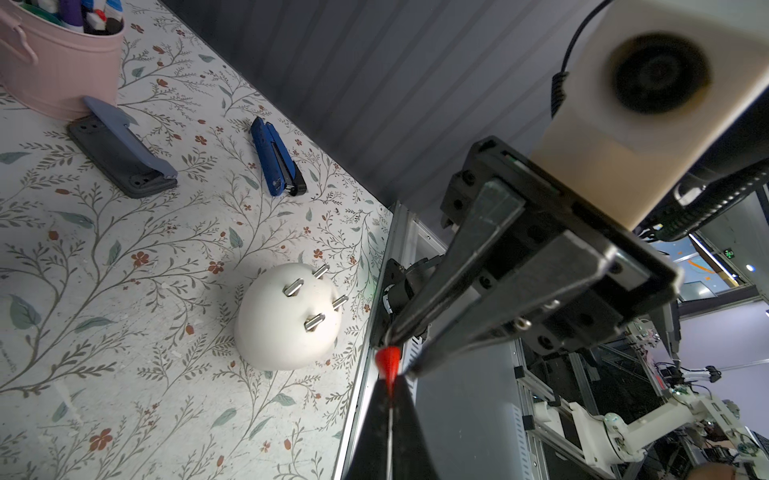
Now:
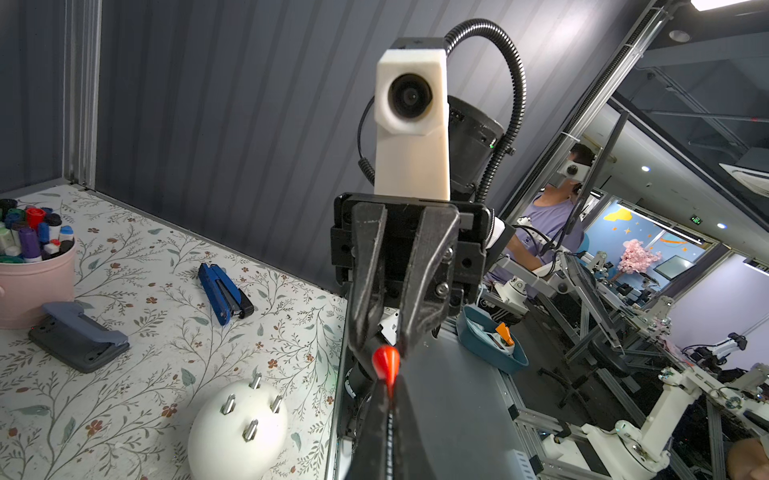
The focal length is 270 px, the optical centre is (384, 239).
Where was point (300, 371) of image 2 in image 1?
[343, 271]
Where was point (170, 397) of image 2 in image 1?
[217, 253]
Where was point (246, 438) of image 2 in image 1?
[307, 328]
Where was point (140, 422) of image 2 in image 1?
[186, 269]
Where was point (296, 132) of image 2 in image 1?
out of view
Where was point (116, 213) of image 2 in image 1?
[163, 16]
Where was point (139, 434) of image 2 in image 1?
[186, 281]
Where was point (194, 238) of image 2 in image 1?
[248, 84]
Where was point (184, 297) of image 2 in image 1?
[235, 149]
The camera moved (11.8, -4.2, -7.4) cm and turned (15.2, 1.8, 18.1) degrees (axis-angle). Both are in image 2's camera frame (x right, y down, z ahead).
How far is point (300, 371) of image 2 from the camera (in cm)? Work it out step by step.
In image 1: (343, 271)
Lens distortion: small, but non-square pixels can throw off triangulation
Estimated depth ≈ 54.1 cm
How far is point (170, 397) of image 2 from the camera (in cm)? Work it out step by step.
In image 1: (217, 253)
Lens distortion: small, but non-square pixels can throw off triangulation
Estimated depth ≈ 40.6 cm
